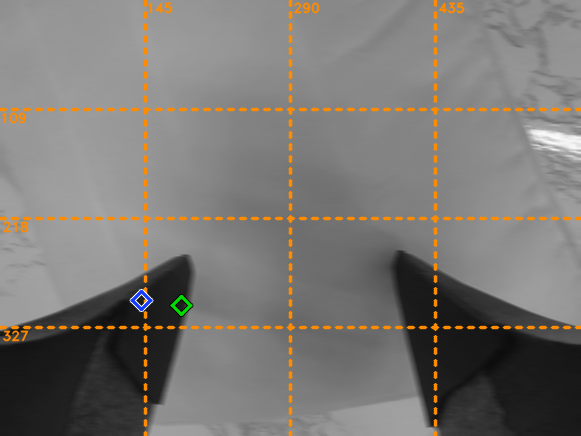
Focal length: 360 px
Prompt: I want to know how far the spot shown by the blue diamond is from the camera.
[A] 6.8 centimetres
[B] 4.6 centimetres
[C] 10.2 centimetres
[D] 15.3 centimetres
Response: [C] 10.2 centimetres

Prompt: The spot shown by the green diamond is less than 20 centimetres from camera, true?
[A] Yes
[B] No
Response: [A] Yes

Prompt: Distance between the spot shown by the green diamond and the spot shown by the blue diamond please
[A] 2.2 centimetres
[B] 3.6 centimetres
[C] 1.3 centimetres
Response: [B] 3.6 centimetres

